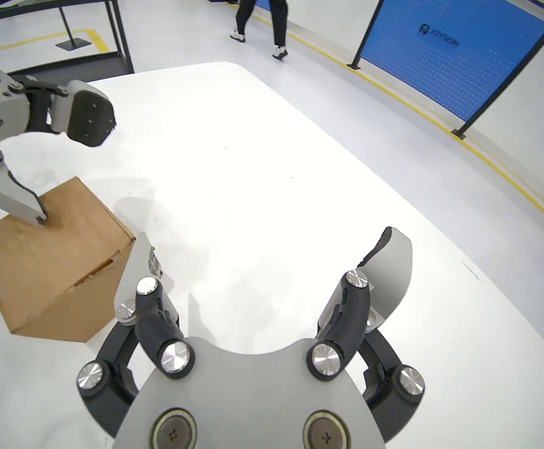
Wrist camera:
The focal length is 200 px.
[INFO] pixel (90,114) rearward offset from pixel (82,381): 0.12 metres
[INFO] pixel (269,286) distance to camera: 0.22 metres
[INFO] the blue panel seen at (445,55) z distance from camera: 1.64 metres
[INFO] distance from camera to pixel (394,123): 1.78 metres
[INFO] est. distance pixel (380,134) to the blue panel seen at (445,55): 1.06 metres
